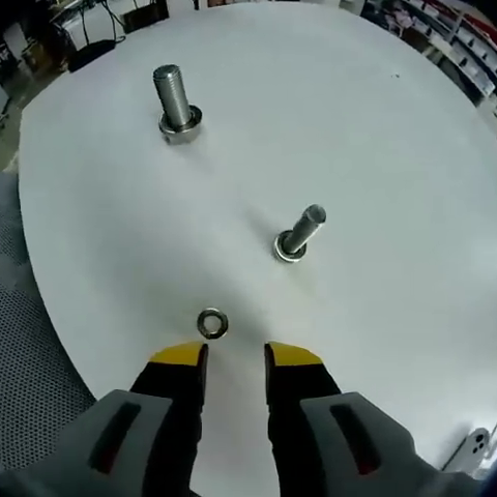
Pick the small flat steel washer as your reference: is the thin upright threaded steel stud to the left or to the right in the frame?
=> right
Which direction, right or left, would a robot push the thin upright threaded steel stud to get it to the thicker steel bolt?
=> left
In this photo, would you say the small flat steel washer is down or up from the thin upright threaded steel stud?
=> down
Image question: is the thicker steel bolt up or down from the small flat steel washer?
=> up
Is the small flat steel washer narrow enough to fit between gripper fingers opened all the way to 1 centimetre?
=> no
